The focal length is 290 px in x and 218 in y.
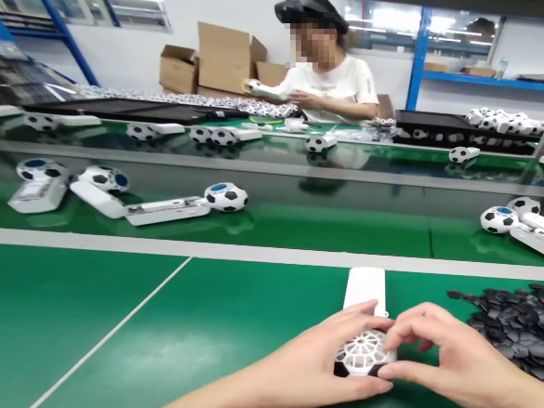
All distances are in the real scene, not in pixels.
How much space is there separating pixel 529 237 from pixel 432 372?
37.7 centimetres

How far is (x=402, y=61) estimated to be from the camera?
3081 mm

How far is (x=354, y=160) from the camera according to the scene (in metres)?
1.58

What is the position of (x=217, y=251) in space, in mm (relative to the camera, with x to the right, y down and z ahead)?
(-73, 88, 457)

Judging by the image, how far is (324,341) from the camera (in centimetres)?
20.4

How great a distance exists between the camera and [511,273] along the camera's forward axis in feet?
0.96

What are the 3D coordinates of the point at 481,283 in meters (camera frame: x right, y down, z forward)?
(0.266, 0.132, 0.309)

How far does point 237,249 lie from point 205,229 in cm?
15.9

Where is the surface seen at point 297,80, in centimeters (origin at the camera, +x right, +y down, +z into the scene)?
(13.5, -70.6, 150.1)

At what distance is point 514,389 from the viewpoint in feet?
0.40

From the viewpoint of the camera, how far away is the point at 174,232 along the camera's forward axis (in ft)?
1.92

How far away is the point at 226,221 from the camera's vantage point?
0.60 meters

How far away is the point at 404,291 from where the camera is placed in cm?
32.6

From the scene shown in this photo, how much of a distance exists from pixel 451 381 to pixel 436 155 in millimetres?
1135

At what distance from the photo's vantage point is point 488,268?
31.0 cm
